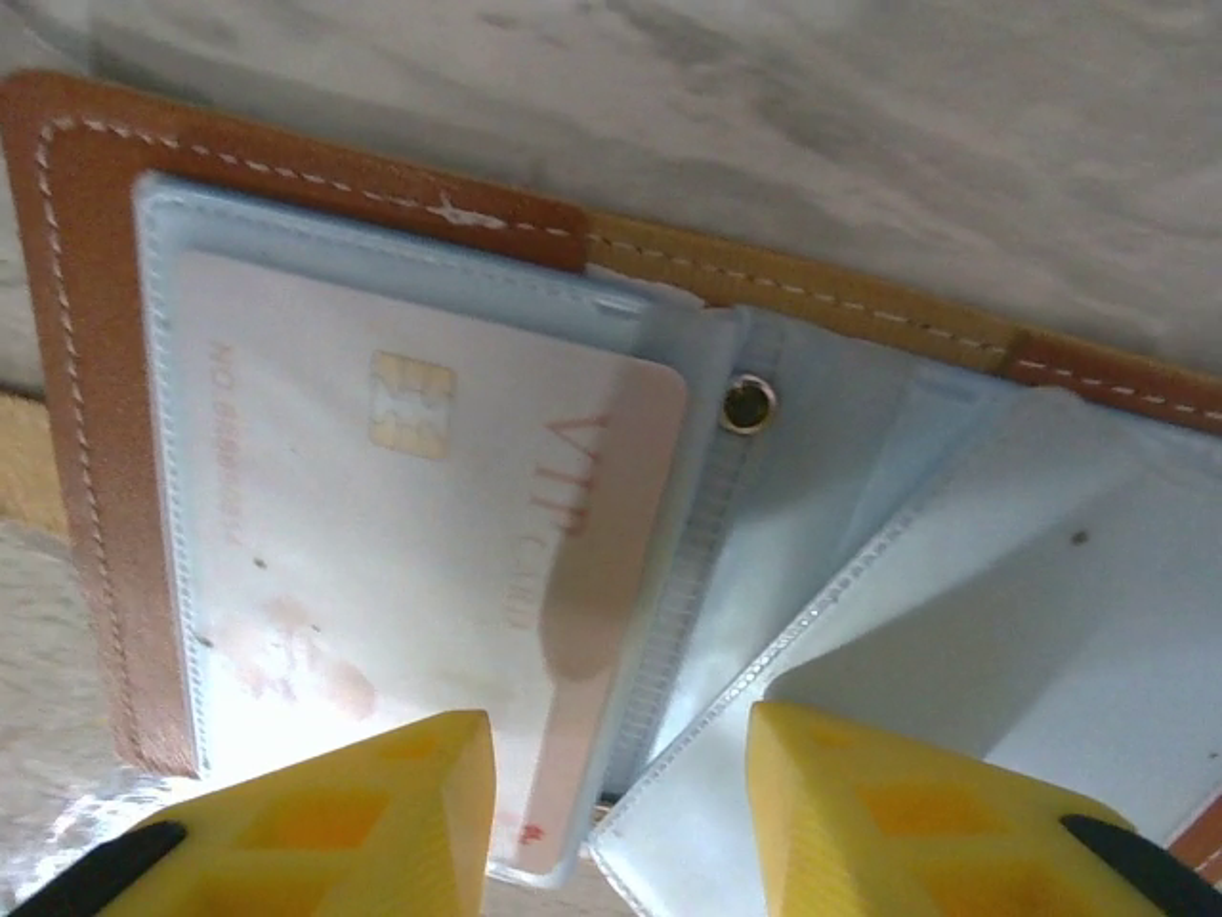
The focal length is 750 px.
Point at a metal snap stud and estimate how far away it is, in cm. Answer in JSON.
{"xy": [749, 405], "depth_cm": 7.9}
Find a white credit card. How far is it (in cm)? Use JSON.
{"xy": [413, 491], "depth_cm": 8.4}
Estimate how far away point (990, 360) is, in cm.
7.5
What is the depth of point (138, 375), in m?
0.085
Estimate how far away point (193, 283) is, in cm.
7.7
